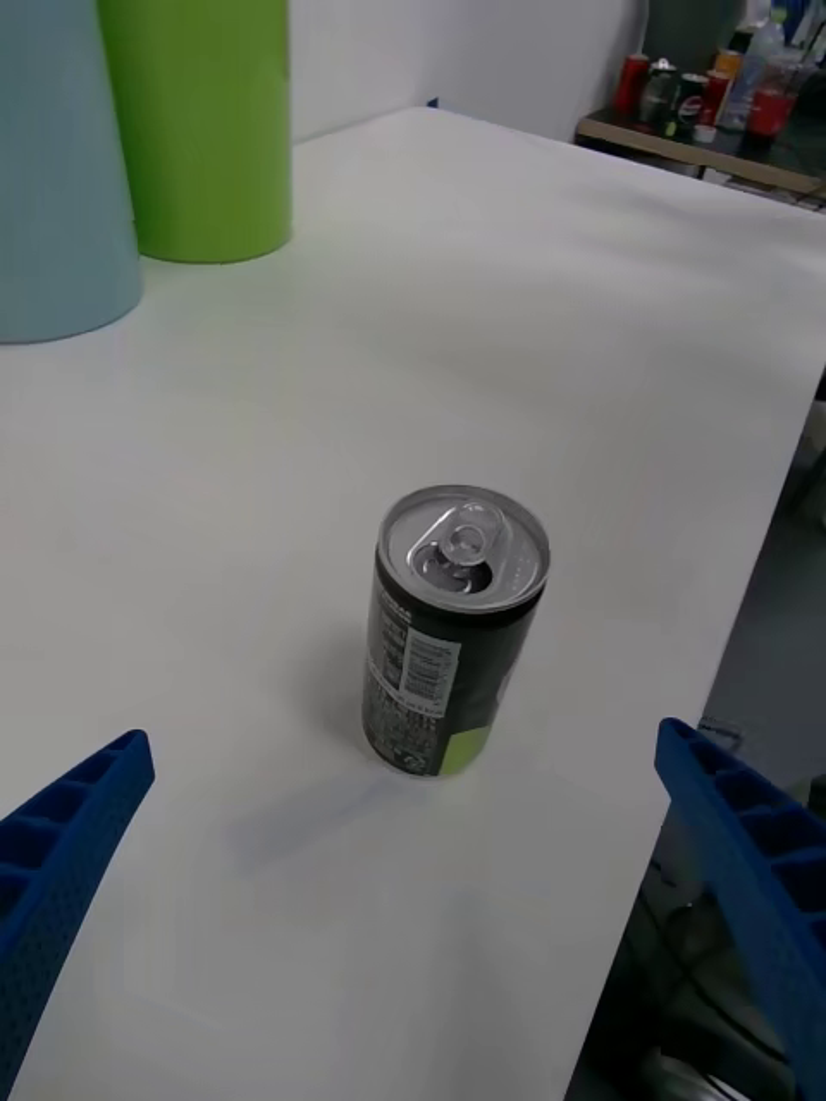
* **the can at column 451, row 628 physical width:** 5.0 centimetres.
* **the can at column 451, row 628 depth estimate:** 19.1 centimetres.
